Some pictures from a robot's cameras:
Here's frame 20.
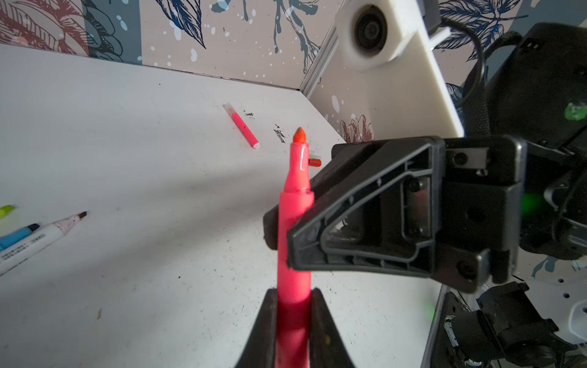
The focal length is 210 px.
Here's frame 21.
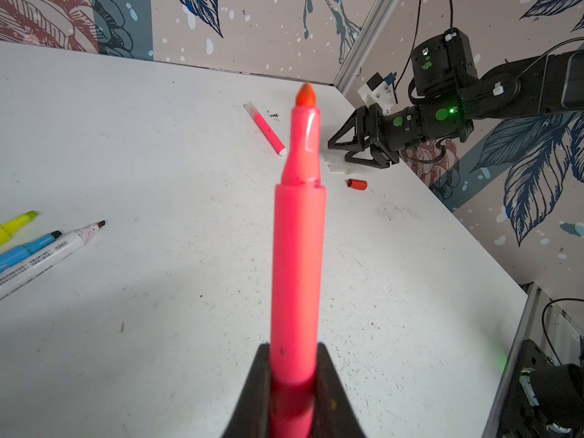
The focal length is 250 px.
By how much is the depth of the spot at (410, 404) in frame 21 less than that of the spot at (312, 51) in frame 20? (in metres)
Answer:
0.477 meters
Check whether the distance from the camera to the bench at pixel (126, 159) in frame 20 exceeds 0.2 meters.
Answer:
yes
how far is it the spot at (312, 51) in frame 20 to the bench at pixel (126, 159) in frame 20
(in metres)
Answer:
around 0.696 meters
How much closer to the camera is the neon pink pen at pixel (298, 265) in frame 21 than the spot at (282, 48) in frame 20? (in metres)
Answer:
0.611 meters
